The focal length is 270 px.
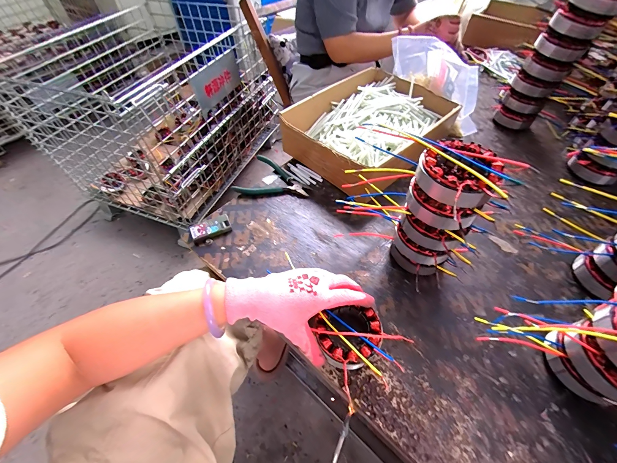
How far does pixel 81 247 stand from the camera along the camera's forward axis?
1.19 meters

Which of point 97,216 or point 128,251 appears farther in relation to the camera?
point 97,216

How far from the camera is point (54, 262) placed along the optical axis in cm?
114.8

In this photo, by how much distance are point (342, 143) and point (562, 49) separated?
468 mm

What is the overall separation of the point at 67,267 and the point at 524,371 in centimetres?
148.8

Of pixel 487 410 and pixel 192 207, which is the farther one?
pixel 192 207

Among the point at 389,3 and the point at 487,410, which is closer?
the point at 487,410

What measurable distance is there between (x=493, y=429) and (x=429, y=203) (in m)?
0.27

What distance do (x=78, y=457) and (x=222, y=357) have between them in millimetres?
173

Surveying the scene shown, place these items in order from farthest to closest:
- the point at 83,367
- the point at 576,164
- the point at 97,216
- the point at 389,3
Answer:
the point at 97,216
the point at 389,3
the point at 576,164
the point at 83,367

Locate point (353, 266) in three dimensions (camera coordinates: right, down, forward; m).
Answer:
(0.074, 0.057, 0.447)

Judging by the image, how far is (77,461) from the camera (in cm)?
30.1

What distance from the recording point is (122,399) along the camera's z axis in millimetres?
306

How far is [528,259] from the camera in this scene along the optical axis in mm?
455

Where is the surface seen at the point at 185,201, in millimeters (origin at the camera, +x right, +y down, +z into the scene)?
(-464, -112, 1032)

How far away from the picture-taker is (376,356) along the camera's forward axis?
14.19 inches

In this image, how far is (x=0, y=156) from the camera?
1.49 meters

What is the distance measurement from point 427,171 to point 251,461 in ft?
2.82

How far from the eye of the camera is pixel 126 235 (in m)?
1.21

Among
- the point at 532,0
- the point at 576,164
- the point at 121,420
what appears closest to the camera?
the point at 121,420

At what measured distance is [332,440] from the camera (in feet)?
2.46

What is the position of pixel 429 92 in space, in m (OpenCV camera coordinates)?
(0.272, -0.312, 0.616)

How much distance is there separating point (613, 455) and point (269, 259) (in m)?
0.47
